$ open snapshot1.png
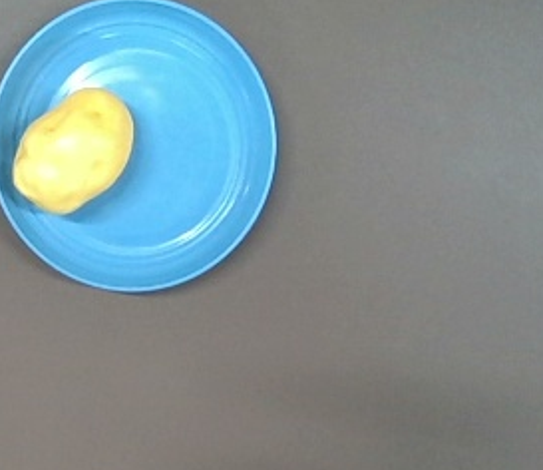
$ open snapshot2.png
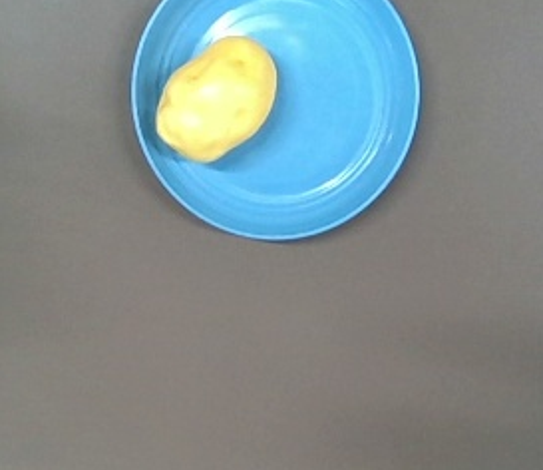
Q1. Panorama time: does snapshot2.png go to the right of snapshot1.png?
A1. No

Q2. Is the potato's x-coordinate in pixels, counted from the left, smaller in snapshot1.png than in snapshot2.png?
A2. Yes

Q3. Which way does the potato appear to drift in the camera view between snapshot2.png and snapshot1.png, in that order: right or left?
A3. Left

